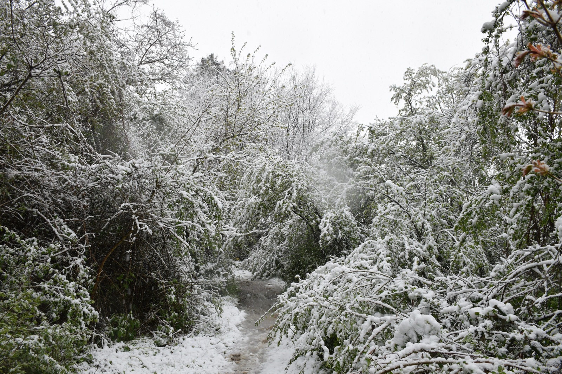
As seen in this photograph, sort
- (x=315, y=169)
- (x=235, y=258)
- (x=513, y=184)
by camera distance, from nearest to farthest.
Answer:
(x=513, y=184), (x=315, y=169), (x=235, y=258)

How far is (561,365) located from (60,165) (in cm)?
506

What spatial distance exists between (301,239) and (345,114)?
1313cm

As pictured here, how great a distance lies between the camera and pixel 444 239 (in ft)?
15.6

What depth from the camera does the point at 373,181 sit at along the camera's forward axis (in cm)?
559

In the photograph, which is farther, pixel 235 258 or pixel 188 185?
pixel 235 258

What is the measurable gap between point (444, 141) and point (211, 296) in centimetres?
586

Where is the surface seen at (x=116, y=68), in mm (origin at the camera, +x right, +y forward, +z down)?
(-2981, 5141, -2146)

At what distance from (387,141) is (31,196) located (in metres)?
5.96

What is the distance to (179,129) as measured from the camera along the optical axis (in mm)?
7973

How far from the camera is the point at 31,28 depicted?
371cm

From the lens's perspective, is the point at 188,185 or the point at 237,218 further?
the point at 237,218

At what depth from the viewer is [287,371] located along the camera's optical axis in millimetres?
4230

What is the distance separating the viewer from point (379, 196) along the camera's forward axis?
5301 millimetres

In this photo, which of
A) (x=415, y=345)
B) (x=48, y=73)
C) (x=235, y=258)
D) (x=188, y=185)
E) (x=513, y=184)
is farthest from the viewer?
(x=235, y=258)

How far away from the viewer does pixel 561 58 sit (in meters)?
1.17

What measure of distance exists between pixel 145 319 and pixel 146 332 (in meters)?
0.21

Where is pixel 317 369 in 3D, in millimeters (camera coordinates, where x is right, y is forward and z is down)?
(512, 3949, 2545)

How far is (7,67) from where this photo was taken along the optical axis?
315 centimetres

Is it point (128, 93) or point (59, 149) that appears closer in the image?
point (59, 149)

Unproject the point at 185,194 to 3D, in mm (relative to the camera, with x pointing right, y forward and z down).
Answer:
(-1540, 4590, 117)

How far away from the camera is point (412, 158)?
6422mm

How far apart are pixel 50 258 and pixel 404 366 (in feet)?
11.9
